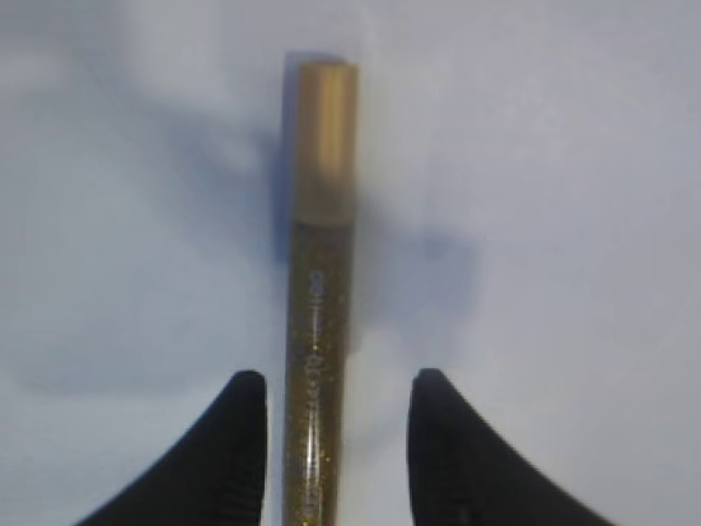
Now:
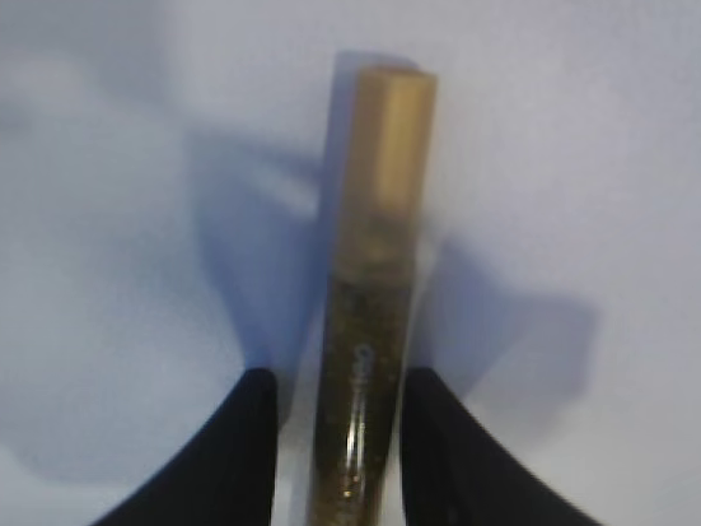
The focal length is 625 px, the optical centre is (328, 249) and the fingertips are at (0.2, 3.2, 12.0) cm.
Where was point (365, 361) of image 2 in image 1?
[318, 283]
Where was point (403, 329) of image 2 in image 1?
[348, 260]
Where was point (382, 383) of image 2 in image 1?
[333, 303]
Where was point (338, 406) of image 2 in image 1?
[301, 322]
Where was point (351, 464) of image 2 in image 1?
[314, 370]
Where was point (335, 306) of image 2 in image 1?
[294, 243]
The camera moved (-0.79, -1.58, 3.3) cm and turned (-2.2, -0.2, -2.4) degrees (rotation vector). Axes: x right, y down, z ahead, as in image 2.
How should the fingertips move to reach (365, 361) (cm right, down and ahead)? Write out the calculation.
Match in image 1: (318, 283)
Lens distortion: small
Corrected for the turn = (318, 283) rotated by (2.2, 0.2, 2.4) degrees = (319, 259)
Parallax in y = 259 − 361 = -102 px
Pixels from centre = 259 − 249 = 10 px
Depth = (focal length × move down − pixels from centre × move ahead) ÷ parallax = (625 × (-1.58) − 10 × 3.3) ÷ (-102) = (-987.5 − 33) ÷ (-102) = -1020.5 ÷ (-102) = 10.0 cm
Right of the camera = (x − centre x) × depth ÷ focal length = (365 − 328) × 10.0 ÷ 625 = 0.6 cm
Down from the camera = (y − centre y) × depth ÷ focal length = (361 − 249) × 10.0 ÷ 625 = 1.8 cm
From the fingertips = (right, down, depth) − fingertips = (0.6, 1.8, 10.0) − (0.2, 3.2, 12.0) = (0.4, -1.4, -2.0) cm
Between the fingers? no
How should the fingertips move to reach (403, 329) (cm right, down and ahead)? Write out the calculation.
Match in image 1: (348, 260)
Lens distortion: small
Corrected for the turn = (348, 260) rotated by (2.2, 0.2, 2.4) degrees = (350, 237)
Parallax in y = 237 − 329 = -92 px
Pixels from centre = 237 − 249 = -12 px
Depth = (focal length × move down − pixels from centre × move ahead) ÷ parallax = (625 × (-1.58) − (-12) × 3.3) ÷ (-92) = (-987.5 − (-39.6)) ÷ (-92) = -947.9 ÷ (-92) = 10.3 cm
Right of the camera = (x − centre x) × depth ÷ focal length = (403 − 328) × 10.3 ÷ 625 = 1.2 cm
Down from the camera = (y − centre y) × depth ÷ focal length = (329 − 249) × 10.3 ÷ 625 = 1.3 cm
From the fingertips = (right, down, depth) − fingertips = (1.2, 1.3, 10.3) − (0.2, 3.2, 12.0) = (1.0, -1.9, -1.7) cm
Between the fingers? no
